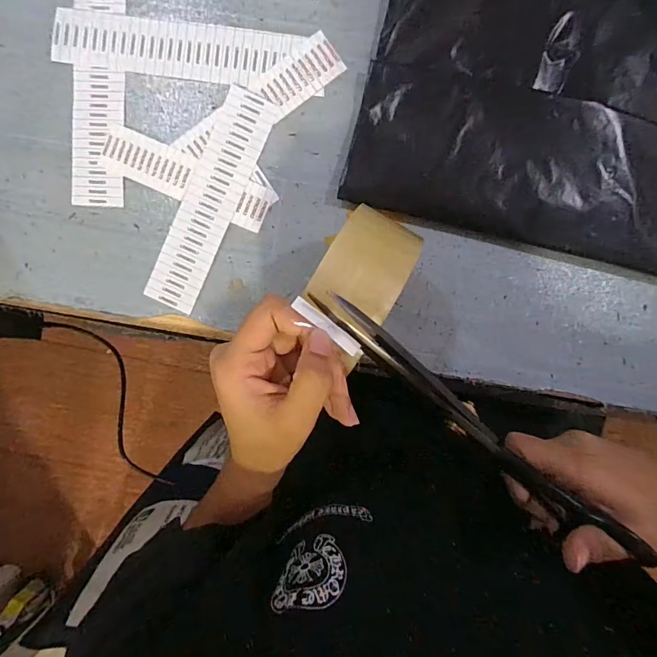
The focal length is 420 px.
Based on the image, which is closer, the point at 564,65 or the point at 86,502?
the point at 564,65

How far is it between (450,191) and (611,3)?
0.585 feet

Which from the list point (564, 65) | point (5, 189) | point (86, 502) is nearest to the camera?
point (564, 65)

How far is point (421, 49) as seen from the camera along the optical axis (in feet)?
1.067

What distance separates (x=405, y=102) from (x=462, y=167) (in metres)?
0.068

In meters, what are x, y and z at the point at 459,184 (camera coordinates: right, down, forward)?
(0.106, -0.116, 0.336)

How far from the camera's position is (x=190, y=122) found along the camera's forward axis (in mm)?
345

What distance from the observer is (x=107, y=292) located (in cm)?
35.8

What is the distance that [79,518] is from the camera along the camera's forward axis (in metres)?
1.142

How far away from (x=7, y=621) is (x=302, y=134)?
1.329m

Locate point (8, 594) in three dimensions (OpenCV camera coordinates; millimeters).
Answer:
(-804, 670, 1049)

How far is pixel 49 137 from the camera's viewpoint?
13.90 inches

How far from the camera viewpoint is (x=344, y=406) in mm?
235

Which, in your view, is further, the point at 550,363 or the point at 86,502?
the point at 86,502

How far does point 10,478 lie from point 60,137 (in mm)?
1170

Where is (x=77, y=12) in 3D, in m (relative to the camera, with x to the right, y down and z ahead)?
(-0.208, -0.262, 0.345)

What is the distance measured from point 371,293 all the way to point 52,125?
12.66 inches

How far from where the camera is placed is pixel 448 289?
0.350 m

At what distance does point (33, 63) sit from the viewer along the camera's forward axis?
1.142ft

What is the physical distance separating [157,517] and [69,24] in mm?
508

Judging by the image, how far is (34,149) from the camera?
1.159ft

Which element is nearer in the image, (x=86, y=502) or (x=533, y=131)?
(x=533, y=131)

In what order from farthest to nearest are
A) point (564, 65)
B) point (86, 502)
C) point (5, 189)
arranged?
1. point (86, 502)
2. point (5, 189)
3. point (564, 65)
